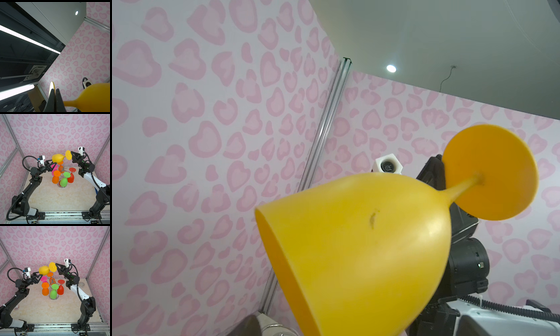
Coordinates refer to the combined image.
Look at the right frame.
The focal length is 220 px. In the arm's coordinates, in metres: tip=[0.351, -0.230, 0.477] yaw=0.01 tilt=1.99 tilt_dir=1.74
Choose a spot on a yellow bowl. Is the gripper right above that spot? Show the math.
Yellow bowl: at (363, 259)
Spot straight below the gripper: (354, 329)
Error right in the picture ≈ -0.006 m (measured parallel to the ground, though from here the point appears right of the landing spot)
Error up in the picture ≈ -0.003 m
Picture right, in the arm's axes = (cos(yaw), sin(yaw)) = (cos(0.01), sin(0.01)) = (1.000, 0.010)
Picture up, in the arm's axes = (-sin(yaw), cos(yaw)) = (-0.010, 1.000)
Move = error right * picture right + error up * picture up = -0.006 * (1.000, 0.010) + (-0.003) * (-0.010, 1.000) = (-0.006, -0.003) m
Target = tip + move = (0.351, -0.230) + (-0.006, -0.003) = (0.345, -0.233) m
Distance to move = sqrt((-0.006)^2 + (-0.003)^2) = 0.007 m
Lined up (within 0.02 m)? 0.007 < 0.02, so yes
